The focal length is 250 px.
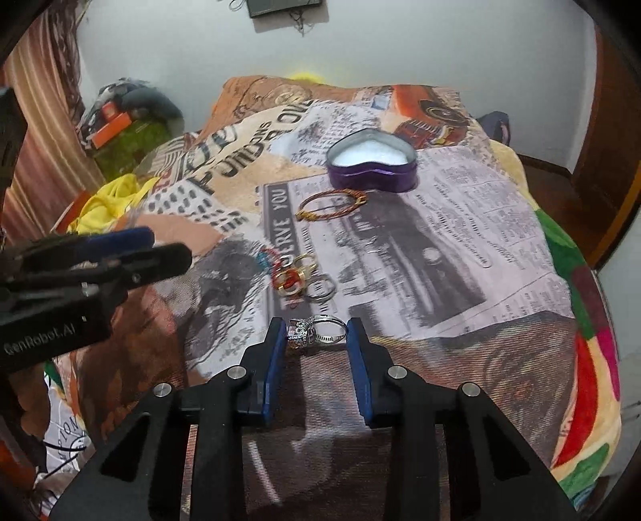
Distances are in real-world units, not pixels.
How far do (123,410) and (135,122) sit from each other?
171.4 cm

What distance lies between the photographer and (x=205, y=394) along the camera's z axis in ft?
0.213

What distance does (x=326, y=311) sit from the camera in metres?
0.150

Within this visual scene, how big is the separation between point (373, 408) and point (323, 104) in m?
0.422

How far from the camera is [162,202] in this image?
0.224 meters

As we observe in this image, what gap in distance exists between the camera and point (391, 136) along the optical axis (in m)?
0.263

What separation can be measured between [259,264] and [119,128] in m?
1.591

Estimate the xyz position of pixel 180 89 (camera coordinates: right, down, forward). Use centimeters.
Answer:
(-88.8, -118.3, 117.0)

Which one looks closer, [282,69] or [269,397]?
[269,397]

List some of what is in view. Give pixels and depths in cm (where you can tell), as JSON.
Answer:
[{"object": "purple heart-shaped tin", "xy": [372, 168], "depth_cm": 23.6}, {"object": "gold bracelet", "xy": [332, 204]}]

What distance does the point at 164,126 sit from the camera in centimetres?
133.4

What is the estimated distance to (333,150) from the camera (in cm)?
26.6

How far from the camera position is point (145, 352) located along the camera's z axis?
0.125 meters

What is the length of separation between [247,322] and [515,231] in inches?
9.82

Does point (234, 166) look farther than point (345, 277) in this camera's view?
Yes

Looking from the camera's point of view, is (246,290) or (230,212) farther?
(230,212)

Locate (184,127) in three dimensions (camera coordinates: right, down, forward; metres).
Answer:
(-0.933, -1.002, 1.423)

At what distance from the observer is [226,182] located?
259 mm
